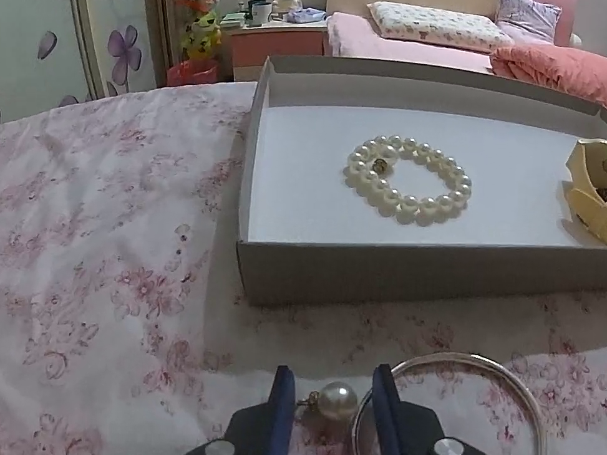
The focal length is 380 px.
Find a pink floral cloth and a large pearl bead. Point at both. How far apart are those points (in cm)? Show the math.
Pink floral cloth: pixel (49, 320), depth ≈ 13.7 cm
Large pearl bead: pixel (337, 399), depth ≈ 12.1 cm
Gap across the image ≈ 13.0 cm
Depth gap = 13.7 - 12.1 = 1.6 cm
Total distance = √(gap across the image² + depth gap²) = √(13.0² + 1.6²) = 13.1 cm
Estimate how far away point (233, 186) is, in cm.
20.0
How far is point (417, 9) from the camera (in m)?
1.503
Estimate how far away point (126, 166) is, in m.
0.212
